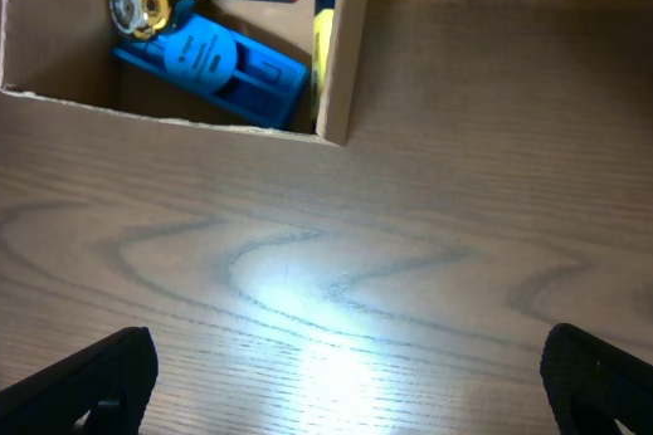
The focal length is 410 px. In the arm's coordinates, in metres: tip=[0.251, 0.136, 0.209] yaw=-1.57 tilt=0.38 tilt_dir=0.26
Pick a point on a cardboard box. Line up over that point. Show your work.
Cardboard box: at (61, 68)
Spot straight below the gripper: (376, 235)
Error right in the image ≈ -0.205 m
Error up in the image ≈ 0.113 m
Image right, in the arm's axes = (cos(yaw), sin(yaw)) = (cos(-1.57), sin(-1.57)) = (0.001, -1.000)
Image up, in the arm's axes = (-sin(yaw), cos(yaw)) = (1.000, 0.001)
Move = error right × image right + error up × image up = -0.205 × (0.001, -1.000) + 0.113 × (1.000, 0.001) = (0.113, 0.205) m
New position = tip + move = (0.251, 0.136) + (0.113, 0.205) = (0.364, 0.341) m
Length of the move = √(0.113² + 0.205²) = 0.234 m
Lined up already (within 0.02 m)? 0.234 ≥ 0.02, so no
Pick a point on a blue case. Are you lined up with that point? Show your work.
Blue case: at (203, 57)
Spot straight below the gripper: (376, 235)
Error right in the image ≈ -0.122 m
Error up in the image ≈ 0.128 m
Image right, in the arm's axes = (cos(yaw), sin(yaw)) = (cos(-1.57), sin(-1.57)) = (0.001, -1.000)
Image up, in the arm's axes = (-sin(yaw), cos(yaw)) = (1.000, 0.001)
Move = error right × image right + error up × image up = -0.122 × (0.001, -1.000) + 0.128 × (1.000, 0.001) = (0.128, 0.122) m
New position = tip + move = (0.251, 0.136) + (0.128, 0.122) = (0.379, 0.258) m
Length of the move = √(0.128² + 0.122²) = 0.177 m
Lined up (within 0.02 m)? 0.177 ≥ 0.02, so no
